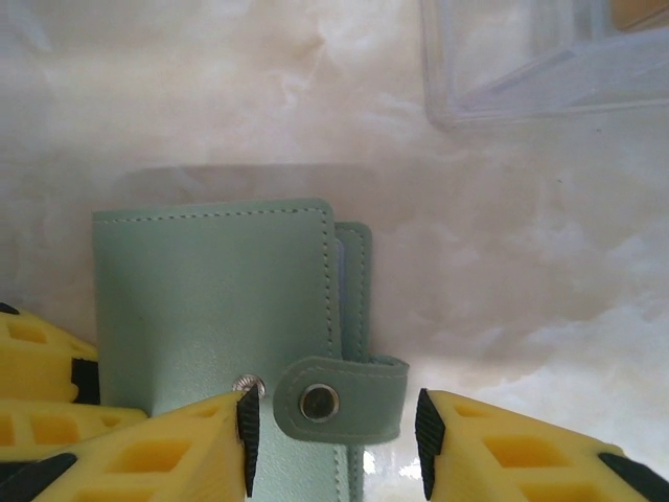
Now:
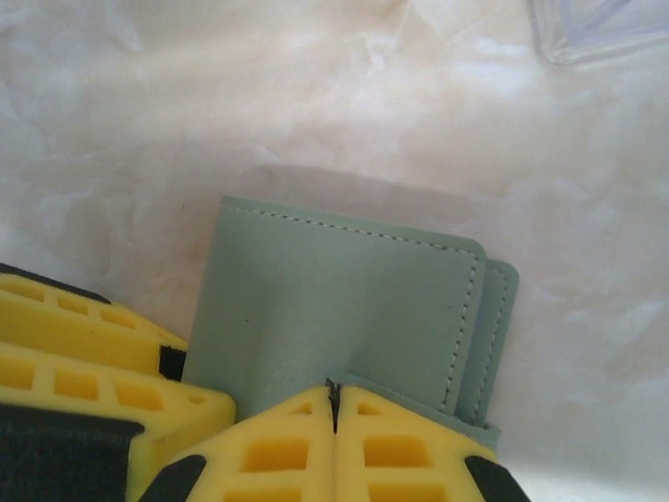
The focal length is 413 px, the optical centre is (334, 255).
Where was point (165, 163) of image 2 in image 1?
[78, 173]
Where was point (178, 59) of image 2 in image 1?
[92, 67]
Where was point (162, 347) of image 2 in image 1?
[74, 360]
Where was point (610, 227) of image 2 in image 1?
[471, 266]
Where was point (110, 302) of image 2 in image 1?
[18, 312]
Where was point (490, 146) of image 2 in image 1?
[383, 189]
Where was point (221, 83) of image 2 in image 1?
[137, 99]
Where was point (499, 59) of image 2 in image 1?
[396, 112]
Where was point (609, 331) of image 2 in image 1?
[463, 348]
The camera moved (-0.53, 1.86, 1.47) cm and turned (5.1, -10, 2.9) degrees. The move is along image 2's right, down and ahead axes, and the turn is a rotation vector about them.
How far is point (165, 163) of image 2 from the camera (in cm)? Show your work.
Same point in image 1: (78, 173)
Lens distortion: small
Corrected for the turn = (78, 173) rotated by (-5.1, 10, -2.9) degrees = (169, 226)
Parallax in y = 226 − 163 = 63 px
Pixels from centre = 226 − 255 = -29 px
Depth = (focal length × move down − pixels from centre × move ahead) / parallax = (413 × 1.86 − (-29) × 1.47) / 63 = (768.18 − (-42.63)) / 63 = 810.81 / 63 = 12.9 cm
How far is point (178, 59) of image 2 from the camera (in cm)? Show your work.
Same point in image 1: (92, 67)
Lens distortion: small
Corrected for the turn = (92, 67) rotated by (-5.1, 10, -2.9) degrees = (180, 132)
Parallax in y = 132 − 59 = 73 px
Pixels from centre = 132 − 255 = -123 px
Depth = (focal length × move down − pixels from centre × move ahead) / parallax = (413 × 1.86 − (-123) × 1.47) / 73 = (768.18 − (-180.81)) / 73 = 948.99 / 73 = 13.0 cm
